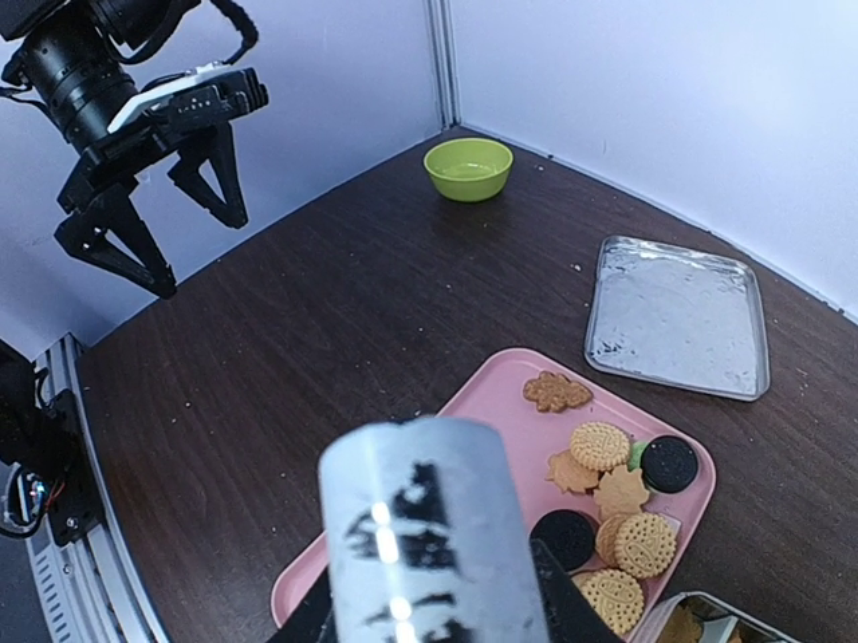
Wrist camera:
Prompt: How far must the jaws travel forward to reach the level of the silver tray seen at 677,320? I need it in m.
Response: 0.315 m

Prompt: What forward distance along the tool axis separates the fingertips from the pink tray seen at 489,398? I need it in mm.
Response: 257 mm

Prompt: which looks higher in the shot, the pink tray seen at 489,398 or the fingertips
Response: the pink tray seen at 489,398

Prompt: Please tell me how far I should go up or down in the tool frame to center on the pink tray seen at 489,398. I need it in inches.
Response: down 5.0 in

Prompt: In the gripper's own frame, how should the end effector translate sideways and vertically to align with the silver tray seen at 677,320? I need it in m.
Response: right 0.239 m, then down 0.081 m

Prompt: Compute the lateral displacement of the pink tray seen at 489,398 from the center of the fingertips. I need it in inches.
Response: right 1.7 in

